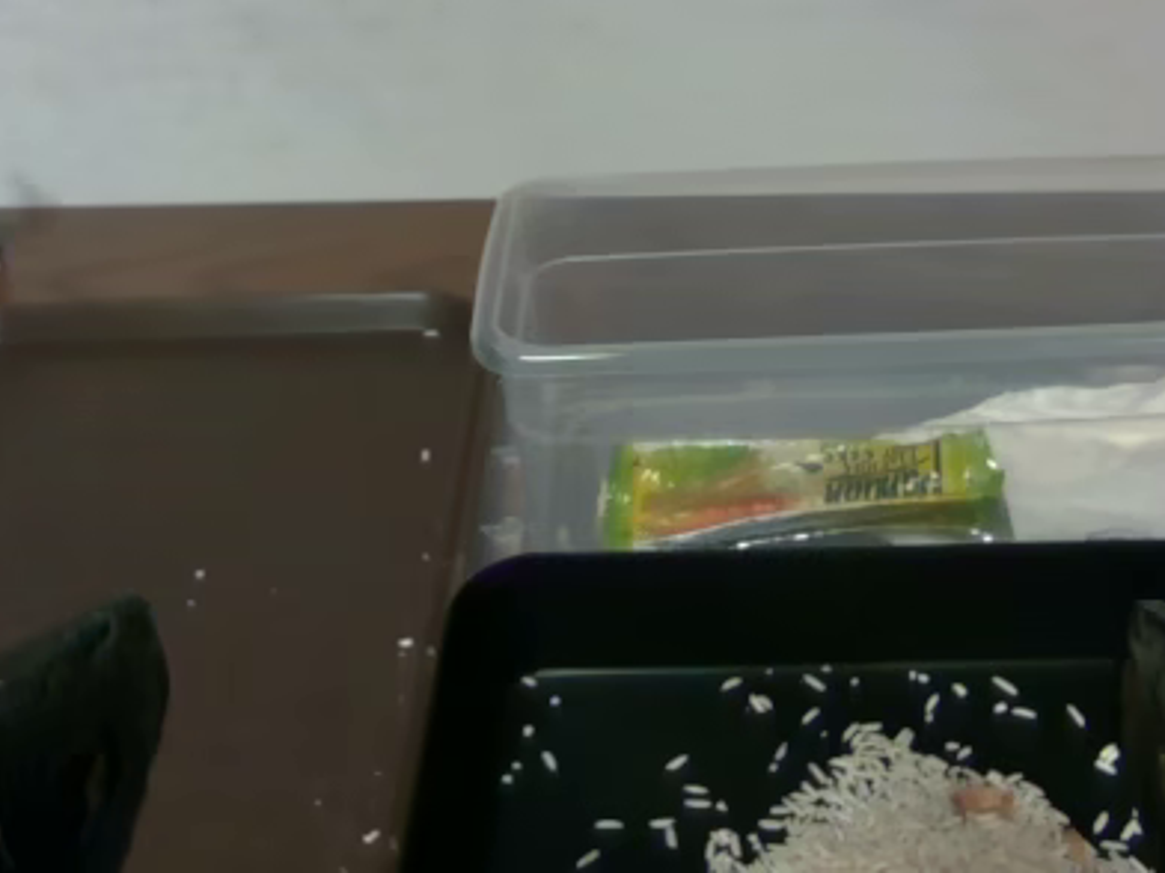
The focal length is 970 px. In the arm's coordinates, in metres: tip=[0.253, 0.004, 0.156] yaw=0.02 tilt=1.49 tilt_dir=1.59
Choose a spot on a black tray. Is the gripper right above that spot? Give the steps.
Black tray: pixel (628, 630)
Spot straight below the gripper: below the image
Error right in the image: about -0.008 m
Error up in the image: about 0.144 m
Image right, in the arm's axes = (cos(yaw), sin(yaw)) = (cos(0.02), sin(0.02)) = (1.000, 0.020)
Image up, in the arm's axes = (-sin(yaw), cos(yaw)) = (-0.020, 1.000)
Move = error right * image right + error up * image up = -0.008 * (1.000, 0.020) + 0.144 * (-0.020, 1.000) = (-0.011, 0.144) m
New position = tip + move = (0.253, 0.004) + (-0.011, 0.144) = (0.242, 0.148) m
Distance to move = sqrt((-0.011)^2 + 0.144^2) = 0.144 m
Lined up (within 0.02 m)? 0.144 >= 0.02, so no
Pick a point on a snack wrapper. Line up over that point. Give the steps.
Snack wrapper: pixel (723, 491)
Spot straight below the gripper: below the image
Error right in the image: about 0.025 m
Error up in the image: about 0.192 m
Image right, in the arm's axes = (cos(yaw), sin(yaw)) = (cos(0.02), sin(0.02)) = (1.000, 0.020)
Image up, in the arm's axes = (-sin(yaw), cos(yaw)) = (-0.020, 1.000)
Move = error right * image right + error up * image up = 0.025 * (1.000, 0.020) + 0.192 * (-0.020, 1.000) = (0.021, 0.193) m
New position = tip + move = (0.253, 0.004) + (0.021, 0.193) = (0.274, 0.197) m
Distance to move = sqrt(0.021^2 + 0.193^2) = 0.194 m
Already lined up (within 0.02 m)? 0.194 >= 0.02, so no
